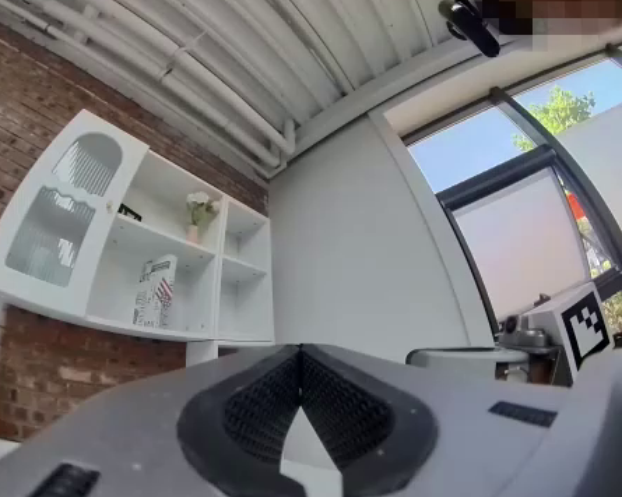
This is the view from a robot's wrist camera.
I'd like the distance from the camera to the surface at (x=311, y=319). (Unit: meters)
1.246

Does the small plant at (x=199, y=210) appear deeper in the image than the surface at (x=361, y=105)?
no

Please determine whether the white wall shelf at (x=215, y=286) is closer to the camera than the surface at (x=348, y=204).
yes

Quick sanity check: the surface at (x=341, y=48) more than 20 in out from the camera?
yes

